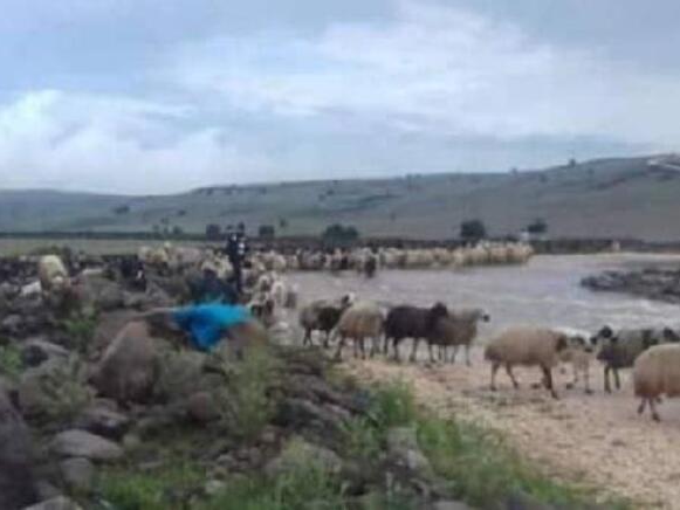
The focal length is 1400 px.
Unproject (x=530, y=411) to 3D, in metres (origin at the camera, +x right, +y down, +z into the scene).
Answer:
(2.35, 1.93, 17.35)

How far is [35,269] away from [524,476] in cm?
3125

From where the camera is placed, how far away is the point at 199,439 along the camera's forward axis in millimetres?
11251

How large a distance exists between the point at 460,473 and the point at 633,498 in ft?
8.55

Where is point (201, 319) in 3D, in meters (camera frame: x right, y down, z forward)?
(-1.55, 0.73, 15.69)

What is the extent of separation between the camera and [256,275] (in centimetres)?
3807

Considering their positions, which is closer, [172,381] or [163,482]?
[163,482]

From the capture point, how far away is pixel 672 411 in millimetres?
17686

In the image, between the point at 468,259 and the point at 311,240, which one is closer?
the point at 468,259

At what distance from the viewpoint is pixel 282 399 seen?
12.0 meters

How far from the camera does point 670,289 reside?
44.8 m

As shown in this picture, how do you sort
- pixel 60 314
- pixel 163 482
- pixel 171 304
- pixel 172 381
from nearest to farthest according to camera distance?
1. pixel 163 482
2. pixel 172 381
3. pixel 60 314
4. pixel 171 304

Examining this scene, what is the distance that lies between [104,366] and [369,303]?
11.9 metres

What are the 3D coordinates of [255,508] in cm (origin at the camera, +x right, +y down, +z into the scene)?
(-54, 162, 893)

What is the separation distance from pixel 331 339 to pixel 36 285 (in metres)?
6.40

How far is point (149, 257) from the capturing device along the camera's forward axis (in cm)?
4651

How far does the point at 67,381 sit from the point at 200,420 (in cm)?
116

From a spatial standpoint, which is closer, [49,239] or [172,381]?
[172,381]

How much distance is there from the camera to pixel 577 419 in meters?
16.8

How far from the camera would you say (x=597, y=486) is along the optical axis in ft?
41.7

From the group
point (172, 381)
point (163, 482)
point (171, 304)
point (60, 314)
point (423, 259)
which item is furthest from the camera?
point (423, 259)

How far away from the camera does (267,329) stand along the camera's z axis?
18.5 meters

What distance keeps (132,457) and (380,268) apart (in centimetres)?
4318
